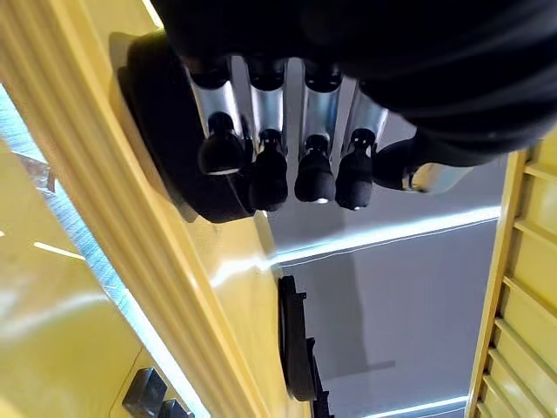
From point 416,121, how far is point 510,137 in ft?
0.058

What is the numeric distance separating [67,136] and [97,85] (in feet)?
0.081

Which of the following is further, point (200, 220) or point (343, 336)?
point (343, 336)

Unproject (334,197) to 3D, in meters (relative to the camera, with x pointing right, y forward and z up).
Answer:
(0.022, 0.119, 0.012)

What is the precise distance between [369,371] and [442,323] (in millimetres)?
436

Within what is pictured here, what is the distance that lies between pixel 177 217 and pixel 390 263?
1.076 metres

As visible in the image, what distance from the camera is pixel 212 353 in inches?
6.98

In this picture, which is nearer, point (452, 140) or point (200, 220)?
point (452, 140)

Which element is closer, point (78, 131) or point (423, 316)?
point (78, 131)

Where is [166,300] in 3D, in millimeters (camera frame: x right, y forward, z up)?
(-66, 151, -42)

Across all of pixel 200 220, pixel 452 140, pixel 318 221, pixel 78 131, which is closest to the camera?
pixel 452 140

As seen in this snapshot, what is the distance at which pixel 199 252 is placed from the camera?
17.3 centimetres

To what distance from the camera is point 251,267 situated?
13.71 inches

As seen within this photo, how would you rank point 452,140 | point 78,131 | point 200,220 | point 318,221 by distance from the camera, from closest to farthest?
point 452,140 < point 78,131 < point 200,220 < point 318,221

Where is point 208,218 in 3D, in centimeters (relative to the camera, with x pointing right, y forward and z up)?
(-5.0, 17.8, 0.5)

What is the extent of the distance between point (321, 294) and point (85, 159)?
1126mm

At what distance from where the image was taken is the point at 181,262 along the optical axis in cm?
14.8

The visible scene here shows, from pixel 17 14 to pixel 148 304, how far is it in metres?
0.131

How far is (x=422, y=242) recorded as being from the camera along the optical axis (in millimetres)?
1054

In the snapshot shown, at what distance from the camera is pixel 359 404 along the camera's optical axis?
149.1 centimetres

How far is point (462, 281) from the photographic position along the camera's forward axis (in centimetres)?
114.5

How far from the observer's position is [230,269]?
0.820ft

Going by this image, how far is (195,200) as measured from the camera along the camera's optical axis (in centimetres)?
16.2
